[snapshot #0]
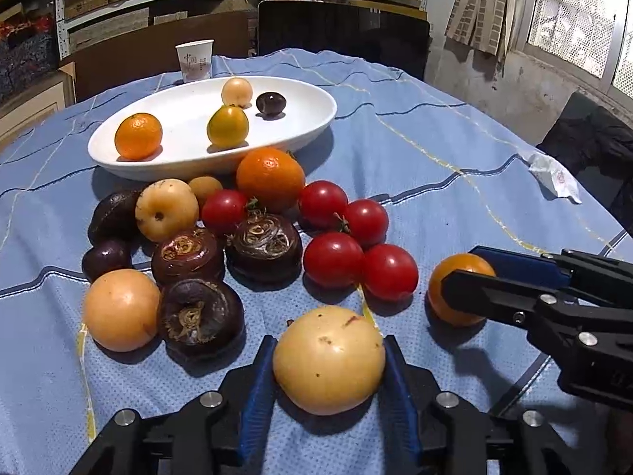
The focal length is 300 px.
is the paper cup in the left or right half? left
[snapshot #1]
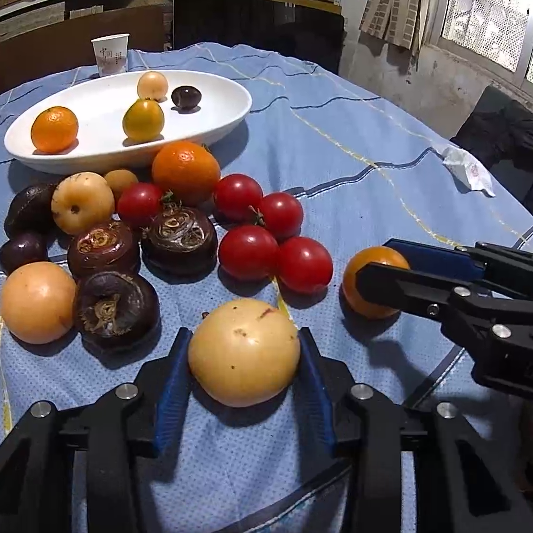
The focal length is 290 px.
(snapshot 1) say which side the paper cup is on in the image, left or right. left
